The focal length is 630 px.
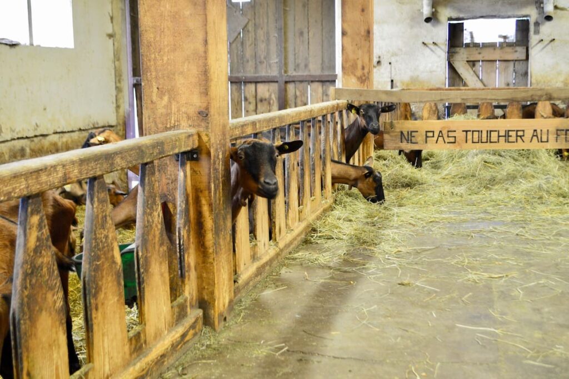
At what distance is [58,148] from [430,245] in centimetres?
481

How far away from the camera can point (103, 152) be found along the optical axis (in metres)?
2.46

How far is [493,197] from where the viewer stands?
714 cm

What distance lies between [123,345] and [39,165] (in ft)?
3.02

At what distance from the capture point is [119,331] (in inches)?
103

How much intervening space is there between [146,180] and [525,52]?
12.5 metres

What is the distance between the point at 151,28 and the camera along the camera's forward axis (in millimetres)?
3273

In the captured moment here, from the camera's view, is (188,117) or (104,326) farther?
(188,117)

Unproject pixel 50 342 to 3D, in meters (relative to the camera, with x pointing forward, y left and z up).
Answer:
(2.18, 0.81, -0.53)

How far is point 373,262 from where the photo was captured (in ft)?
15.8

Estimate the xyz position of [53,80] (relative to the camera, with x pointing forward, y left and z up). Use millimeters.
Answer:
(7629, 2797, 1316)

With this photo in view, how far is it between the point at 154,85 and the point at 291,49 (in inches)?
355

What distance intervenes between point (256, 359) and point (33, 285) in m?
1.38

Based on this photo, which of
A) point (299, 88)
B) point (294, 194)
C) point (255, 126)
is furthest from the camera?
point (299, 88)

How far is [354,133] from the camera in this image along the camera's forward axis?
7.74m

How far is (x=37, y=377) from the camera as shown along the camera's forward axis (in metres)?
2.12

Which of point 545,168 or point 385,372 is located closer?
point 385,372

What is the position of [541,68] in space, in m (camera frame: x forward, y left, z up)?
(12.86, -5.24, 2.47)

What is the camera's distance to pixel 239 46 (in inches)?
490

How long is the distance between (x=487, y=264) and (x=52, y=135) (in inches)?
211

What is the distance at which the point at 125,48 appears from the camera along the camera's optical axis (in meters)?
9.16

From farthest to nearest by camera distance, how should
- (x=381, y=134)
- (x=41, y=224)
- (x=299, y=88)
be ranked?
(x=299, y=88), (x=381, y=134), (x=41, y=224)
